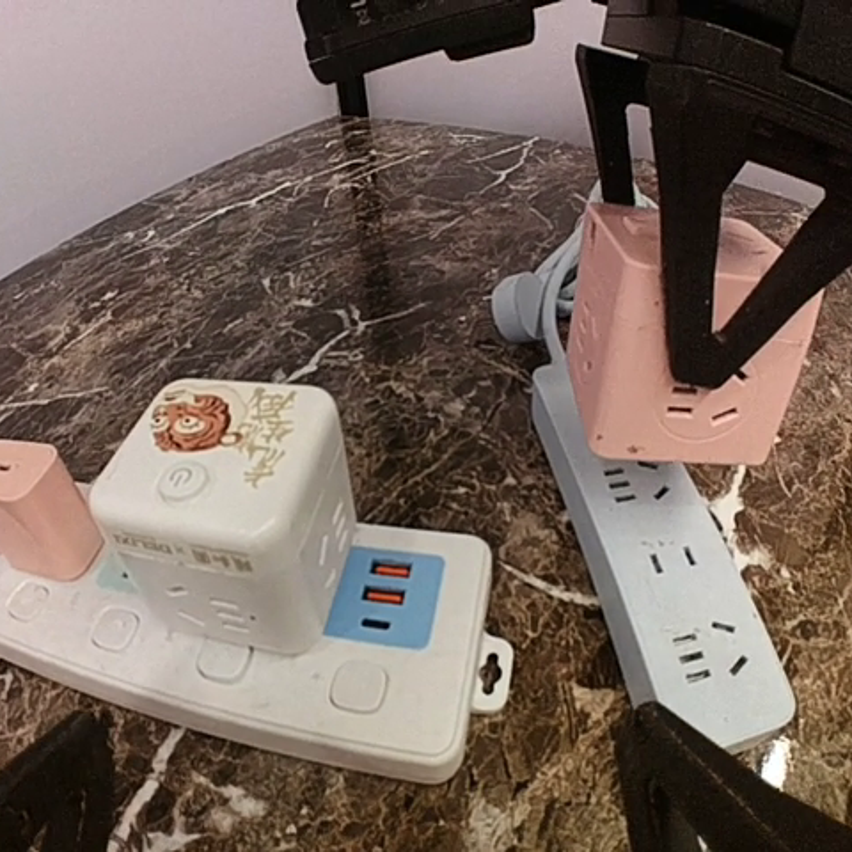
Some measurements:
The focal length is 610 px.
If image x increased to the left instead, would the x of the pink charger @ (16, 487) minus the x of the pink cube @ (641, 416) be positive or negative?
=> positive
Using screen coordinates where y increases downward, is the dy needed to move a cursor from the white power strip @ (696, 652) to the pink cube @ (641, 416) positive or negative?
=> negative
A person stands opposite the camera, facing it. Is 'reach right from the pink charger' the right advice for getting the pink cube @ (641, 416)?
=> no
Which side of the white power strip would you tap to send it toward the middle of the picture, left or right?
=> right
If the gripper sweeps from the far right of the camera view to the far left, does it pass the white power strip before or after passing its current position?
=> before
